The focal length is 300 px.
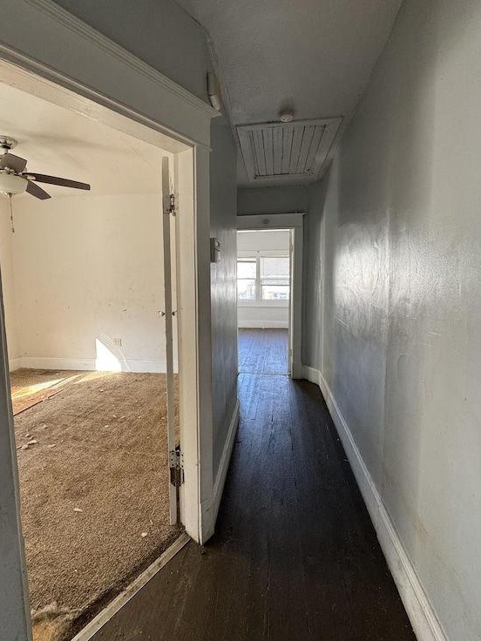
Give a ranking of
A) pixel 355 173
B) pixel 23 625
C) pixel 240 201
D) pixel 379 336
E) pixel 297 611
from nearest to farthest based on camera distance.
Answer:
1. pixel 23 625
2. pixel 297 611
3. pixel 379 336
4. pixel 355 173
5. pixel 240 201

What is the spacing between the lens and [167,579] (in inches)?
55.4

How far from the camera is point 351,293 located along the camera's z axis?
2168 mm

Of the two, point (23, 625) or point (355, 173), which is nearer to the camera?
point (23, 625)

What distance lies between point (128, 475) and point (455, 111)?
8.34ft

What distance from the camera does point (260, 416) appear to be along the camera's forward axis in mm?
2959

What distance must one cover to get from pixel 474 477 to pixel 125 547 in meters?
1.58

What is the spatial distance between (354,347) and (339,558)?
1.18 m

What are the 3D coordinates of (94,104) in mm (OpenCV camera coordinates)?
(-485, -722, 935)

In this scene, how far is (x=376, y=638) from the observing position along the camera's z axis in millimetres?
1185

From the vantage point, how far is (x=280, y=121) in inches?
82.7

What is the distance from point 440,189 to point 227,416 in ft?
6.26

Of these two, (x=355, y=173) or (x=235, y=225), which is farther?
(x=235, y=225)

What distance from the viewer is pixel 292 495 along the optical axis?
1911mm

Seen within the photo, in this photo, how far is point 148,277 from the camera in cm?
420

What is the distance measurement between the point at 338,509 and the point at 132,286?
362 centimetres

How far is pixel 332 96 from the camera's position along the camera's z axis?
1.82m

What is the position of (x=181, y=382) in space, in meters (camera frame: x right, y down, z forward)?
(-0.30, 0.31, 1.52)

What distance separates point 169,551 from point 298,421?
62.7 inches

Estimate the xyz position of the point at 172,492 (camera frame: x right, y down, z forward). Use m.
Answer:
(-0.36, 0.90, 1.63)

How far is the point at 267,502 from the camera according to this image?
186 centimetres

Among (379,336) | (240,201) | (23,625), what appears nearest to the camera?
(23,625)

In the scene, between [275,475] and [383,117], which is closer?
[383,117]
